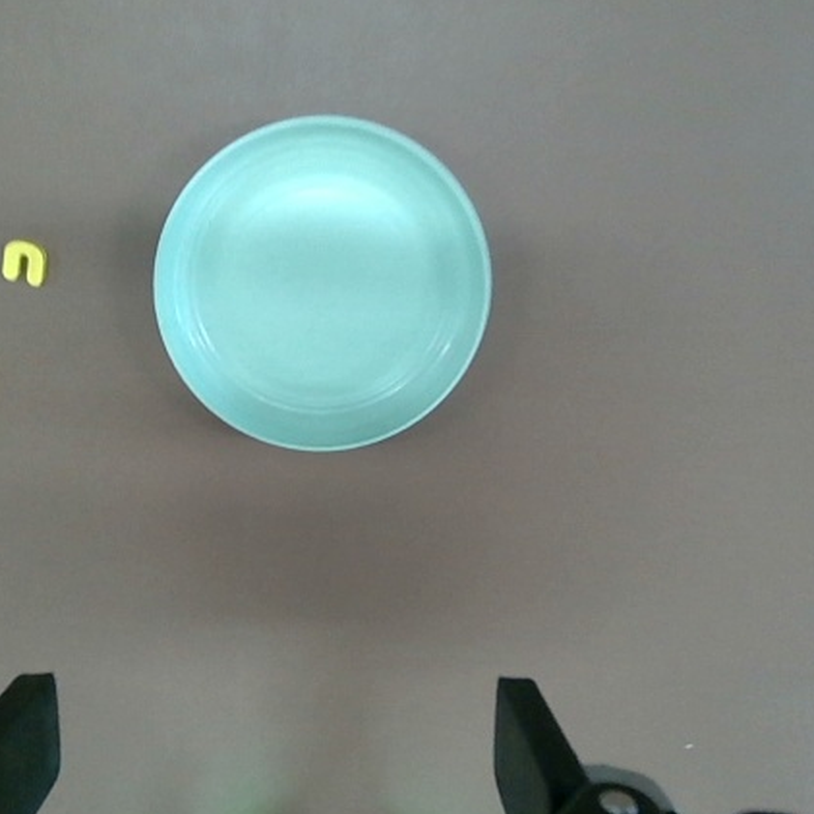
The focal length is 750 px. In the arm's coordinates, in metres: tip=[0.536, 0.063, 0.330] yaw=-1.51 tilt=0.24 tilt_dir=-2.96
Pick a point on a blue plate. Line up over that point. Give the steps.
Blue plate: at (321, 285)
Where the gripper would land: (294, 338)
Error right in the image ≈ 0.017 m
Error up in the image ≈ 0.033 m
Image right, in the arm's axes = (cos(yaw), sin(yaw)) = (cos(-1.51), sin(-1.51)) = (0.061, -0.998)
Image up, in the arm's axes = (-sin(yaw), cos(yaw)) = (0.998, 0.061)
Move = error right × image right + error up × image up = 0.017 × (0.061, -0.998) + 0.033 × (0.998, 0.061) = (0.034, -0.015) m
Goal = tip + move = (0.536, 0.063) + (0.034, -0.015) = (0.570, 0.048) m
Distance to move = √(0.034² + (-0.015)²) = 0.037 m
Lined up before the move (within 0.02 m)? 0.037 ≥ 0.02, so no
